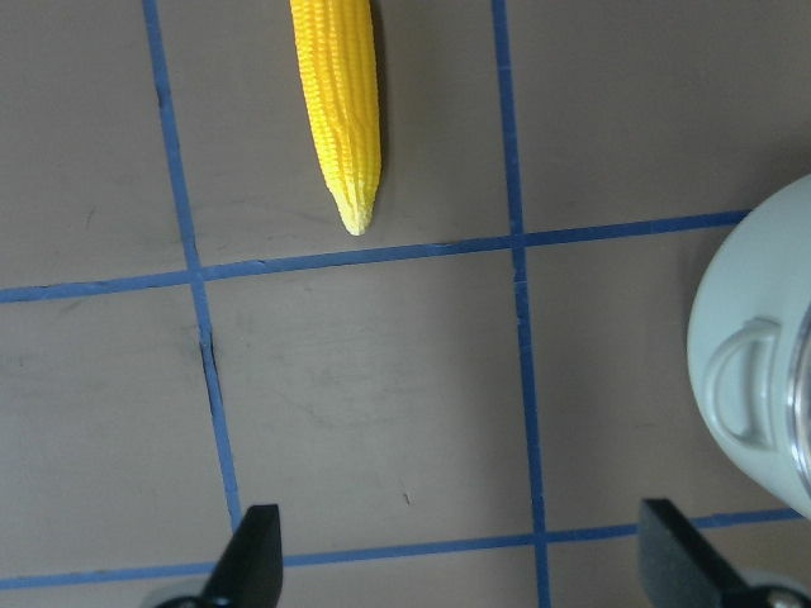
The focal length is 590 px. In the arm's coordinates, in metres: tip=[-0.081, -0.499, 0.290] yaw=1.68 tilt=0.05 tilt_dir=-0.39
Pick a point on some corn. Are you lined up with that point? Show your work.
Corn: pixel (333, 28)
Where the gripper would land: (434, 326)
Offset right in the image ≈ -0.063 m
Offset up in the image ≈ 0.199 m
Image right, in the arm's axes = (cos(yaw), sin(yaw)) = (cos(1.68), sin(1.68)) = (-0.109, 0.994)
Image up, in the arm's axes = (-sin(yaw), cos(yaw)) = (-0.994, -0.109)
Move = offset right × image right + offset up × image up = -0.063 × (-0.109, 0.994) + 0.199 × (-0.994, -0.109) = (-0.191, -0.084) m
Goal = tip + move = (-0.081, -0.499) + (-0.191, -0.084) = (-0.272, -0.583) m
Length of the move = √((-0.191)² + (-0.084)²) = 0.209 m
Lined up (within 0.02 m)? 0.209 ≥ 0.02, so no
